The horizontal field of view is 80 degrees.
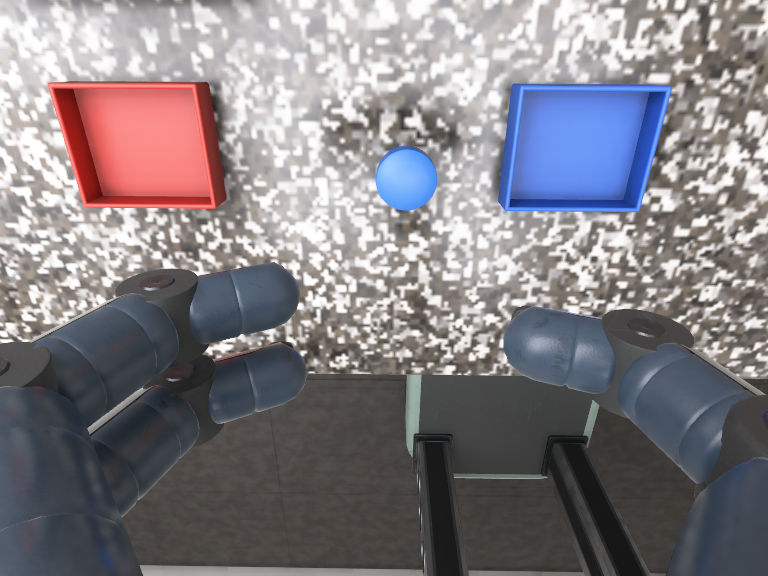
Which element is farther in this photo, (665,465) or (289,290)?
(665,465)

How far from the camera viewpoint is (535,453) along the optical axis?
47.64 inches

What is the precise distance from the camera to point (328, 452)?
1.575 meters

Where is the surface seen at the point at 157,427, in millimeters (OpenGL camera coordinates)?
(-46, -28, -93)

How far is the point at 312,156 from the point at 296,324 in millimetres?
106

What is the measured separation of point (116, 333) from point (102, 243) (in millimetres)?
222

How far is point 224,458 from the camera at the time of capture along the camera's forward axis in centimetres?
159.4

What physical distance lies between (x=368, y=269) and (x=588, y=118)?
141 millimetres

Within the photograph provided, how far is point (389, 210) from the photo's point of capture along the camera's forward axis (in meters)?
0.256

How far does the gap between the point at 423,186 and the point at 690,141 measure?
14.1 centimetres

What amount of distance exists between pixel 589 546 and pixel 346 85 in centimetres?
107.7

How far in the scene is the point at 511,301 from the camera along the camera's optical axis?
0.280 metres

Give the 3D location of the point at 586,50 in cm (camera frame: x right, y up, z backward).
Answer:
(9.7, 11.4, -21.9)

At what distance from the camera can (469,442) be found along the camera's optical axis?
3.923 feet

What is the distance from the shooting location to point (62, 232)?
26.4 centimetres

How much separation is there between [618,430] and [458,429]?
0.684m

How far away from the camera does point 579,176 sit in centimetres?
24.3

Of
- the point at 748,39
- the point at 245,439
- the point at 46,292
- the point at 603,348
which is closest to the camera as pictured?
the point at 603,348

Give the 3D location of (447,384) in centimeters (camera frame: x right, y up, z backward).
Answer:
(15.5, -23.5, -111.1)

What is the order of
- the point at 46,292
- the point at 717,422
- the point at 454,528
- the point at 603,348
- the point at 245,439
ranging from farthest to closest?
1. the point at 245,439
2. the point at 454,528
3. the point at 46,292
4. the point at 603,348
5. the point at 717,422

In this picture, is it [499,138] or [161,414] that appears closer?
[161,414]

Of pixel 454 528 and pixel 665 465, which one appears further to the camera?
pixel 665 465

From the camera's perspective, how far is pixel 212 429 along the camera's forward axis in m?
0.108
